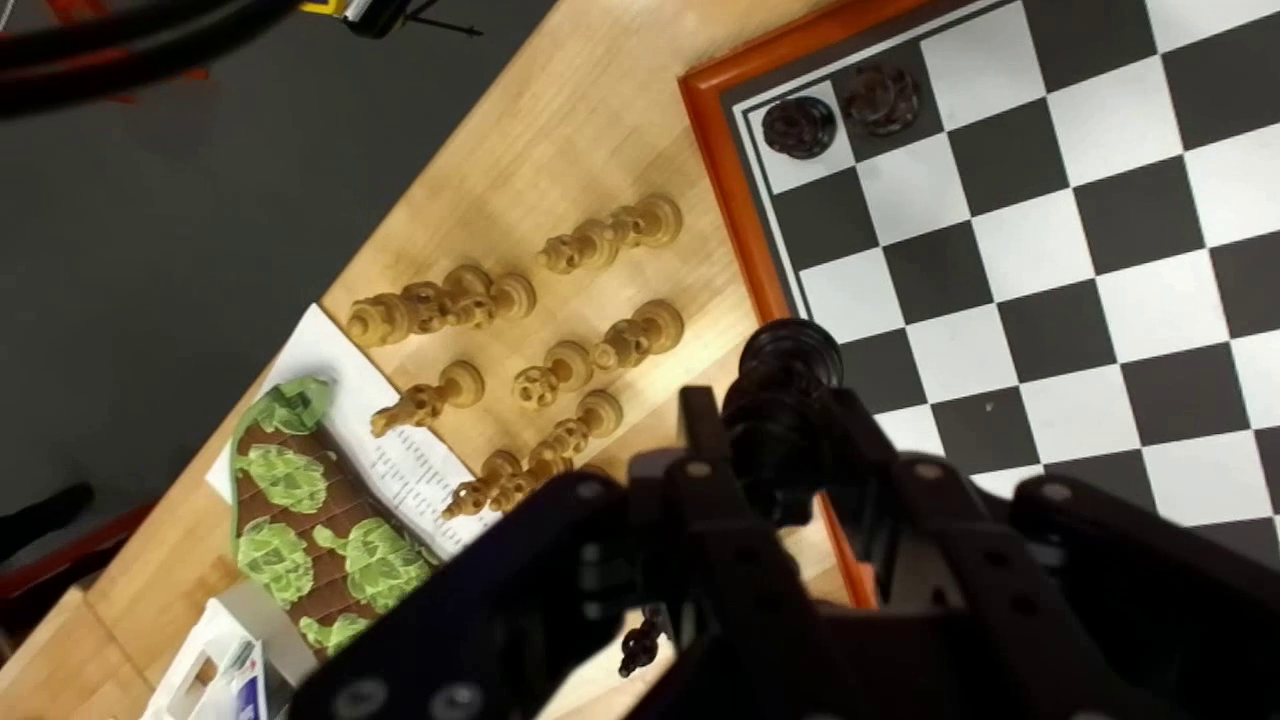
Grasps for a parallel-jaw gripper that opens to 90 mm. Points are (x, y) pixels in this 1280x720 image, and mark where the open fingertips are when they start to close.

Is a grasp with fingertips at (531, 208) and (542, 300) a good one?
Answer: No

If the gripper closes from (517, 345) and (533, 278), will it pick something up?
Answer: No

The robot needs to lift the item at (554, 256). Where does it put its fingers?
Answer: [[538, 235], [609, 266]]

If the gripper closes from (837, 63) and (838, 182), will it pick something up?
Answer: No

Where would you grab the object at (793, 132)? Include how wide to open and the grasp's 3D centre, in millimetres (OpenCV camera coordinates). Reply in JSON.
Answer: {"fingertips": [[785, 69], [800, 183]], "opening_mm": 48, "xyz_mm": [66, -100, 315]}

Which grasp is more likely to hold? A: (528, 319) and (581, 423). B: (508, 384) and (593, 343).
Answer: B

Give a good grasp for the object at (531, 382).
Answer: [[515, 363], [597, 383]]

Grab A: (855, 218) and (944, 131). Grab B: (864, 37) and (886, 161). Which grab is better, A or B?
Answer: B

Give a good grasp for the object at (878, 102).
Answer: [[838, 143], [931, 52]]

